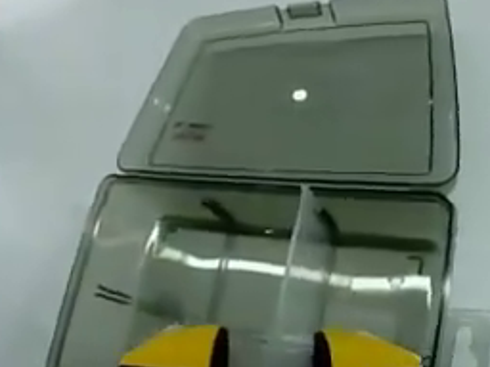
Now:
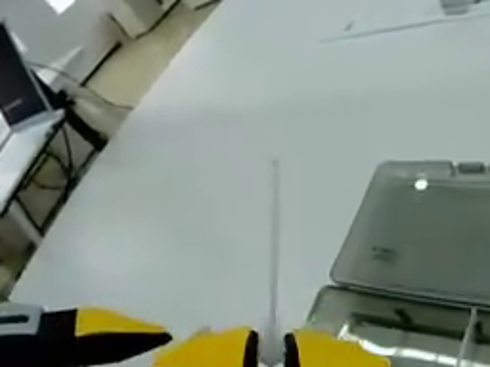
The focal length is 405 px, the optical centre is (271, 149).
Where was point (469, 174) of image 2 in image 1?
[303, 20]
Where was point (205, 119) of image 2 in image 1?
[30, 26]
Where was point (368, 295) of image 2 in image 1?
[167, 182]
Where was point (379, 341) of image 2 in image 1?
[199, 251]
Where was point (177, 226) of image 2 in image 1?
out of view
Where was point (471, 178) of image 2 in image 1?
[307, 25]
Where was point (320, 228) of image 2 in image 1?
[130, 116]
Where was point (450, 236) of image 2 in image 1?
[279, 97]
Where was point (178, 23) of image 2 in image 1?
out of view
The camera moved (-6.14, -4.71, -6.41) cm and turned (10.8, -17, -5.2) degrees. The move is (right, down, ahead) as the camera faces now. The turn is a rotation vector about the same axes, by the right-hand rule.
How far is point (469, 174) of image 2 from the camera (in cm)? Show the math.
Same point in image 1: (303, 20)
Lens distortion: too large to triangulate
Depth by eye ≈ 28.7 cm
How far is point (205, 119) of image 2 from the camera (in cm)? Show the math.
Same point in image 1: (30, 26)
Lens distortion: too large to triangulate
Depth by eye ≈ 63.4 cm
